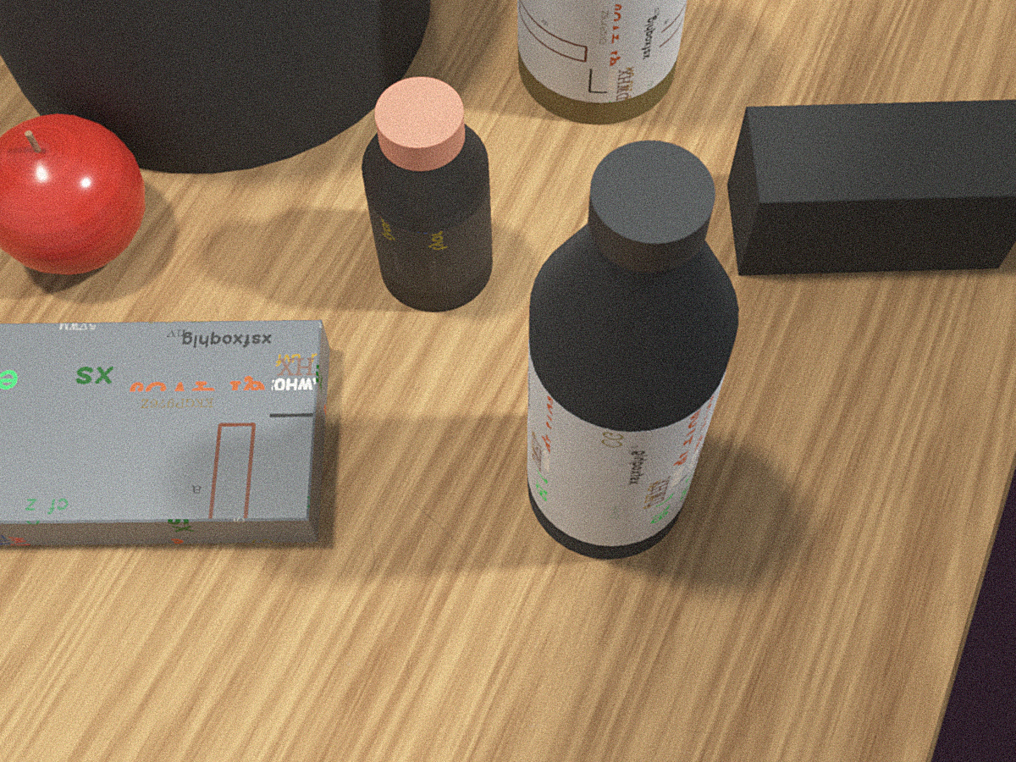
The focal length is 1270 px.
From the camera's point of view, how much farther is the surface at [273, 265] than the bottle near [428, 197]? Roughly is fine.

75 millimeters

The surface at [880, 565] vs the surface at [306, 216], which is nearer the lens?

the surface at [880, 565]

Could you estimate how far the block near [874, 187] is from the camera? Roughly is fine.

467 millimeters

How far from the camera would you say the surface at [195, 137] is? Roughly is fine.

512 millimeters

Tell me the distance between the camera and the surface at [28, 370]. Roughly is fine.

468 millimeters

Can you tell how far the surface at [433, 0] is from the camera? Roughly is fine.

578 millimeters

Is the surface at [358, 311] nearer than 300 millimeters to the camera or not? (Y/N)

N

